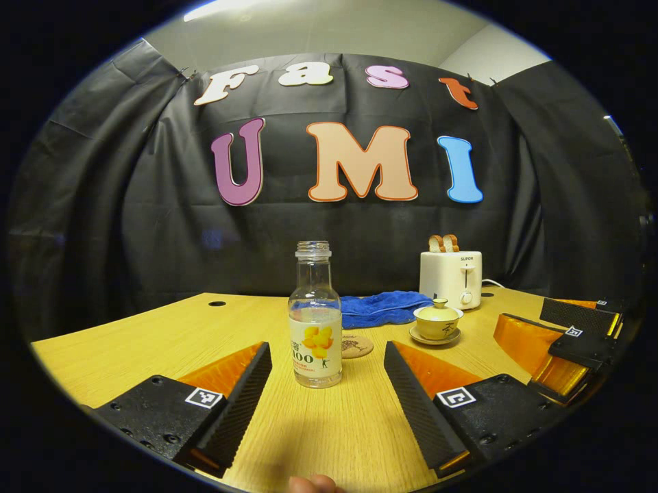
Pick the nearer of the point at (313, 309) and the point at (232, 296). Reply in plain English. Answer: In the depth comparison of the point at (313, 309) and the point at (232, 296), the closer one is the point at (313, 309).
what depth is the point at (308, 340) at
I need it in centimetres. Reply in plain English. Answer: The estimated depth of the point at (308, 340) from the camera is 20.5 cm.
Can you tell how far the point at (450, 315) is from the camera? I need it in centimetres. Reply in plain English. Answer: The camera is separated from the point at (450, 315) by 28.8 cm.
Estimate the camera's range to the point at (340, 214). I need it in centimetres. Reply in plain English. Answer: Measured from the camera, the point at (340, 214) is 65.9 cm away.
